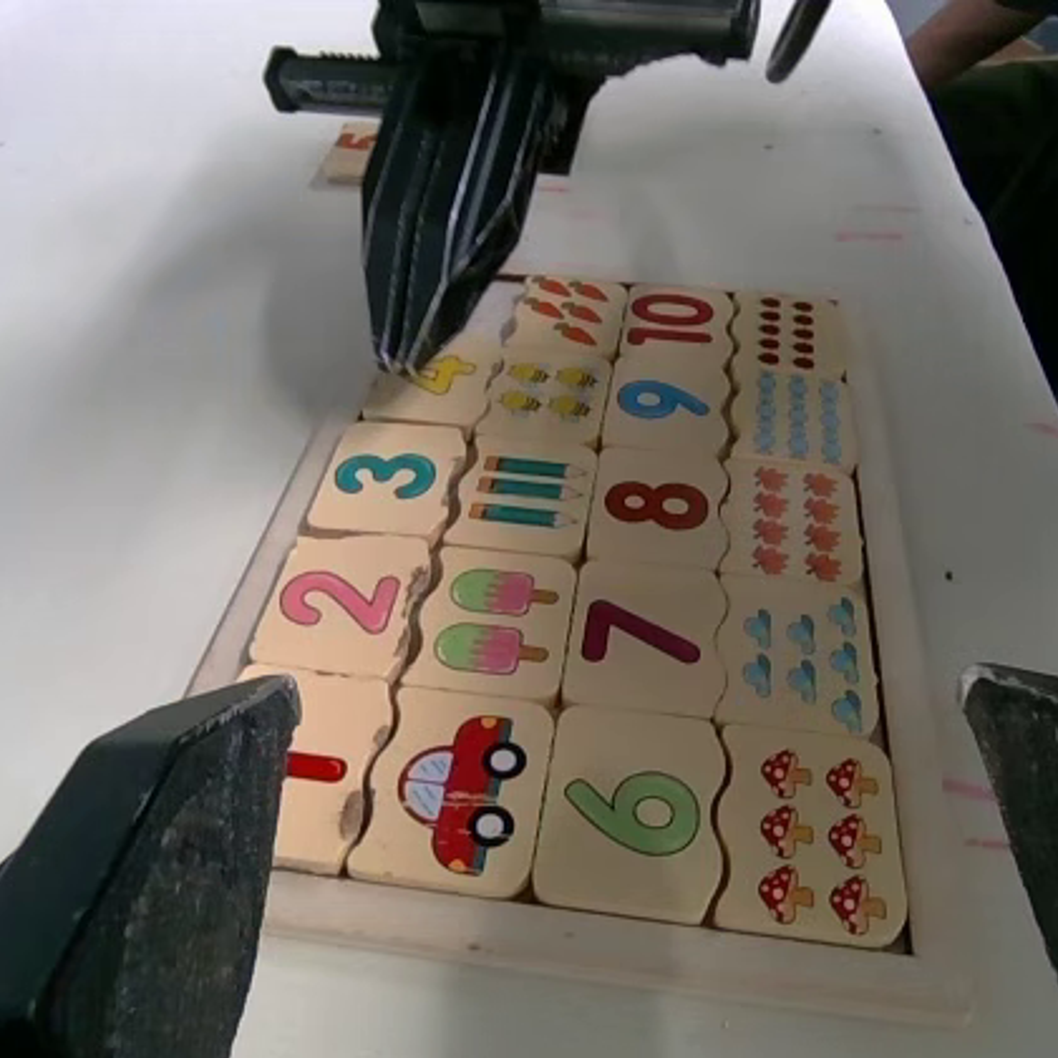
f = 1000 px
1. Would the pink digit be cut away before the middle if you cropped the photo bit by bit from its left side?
Yes
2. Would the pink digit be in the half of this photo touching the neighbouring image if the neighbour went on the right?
No
